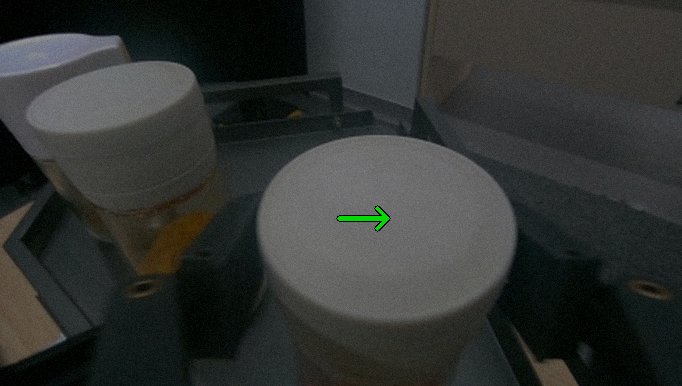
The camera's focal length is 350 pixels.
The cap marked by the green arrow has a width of 5.7 cm.
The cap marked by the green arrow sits 8.3 cm from the camera.
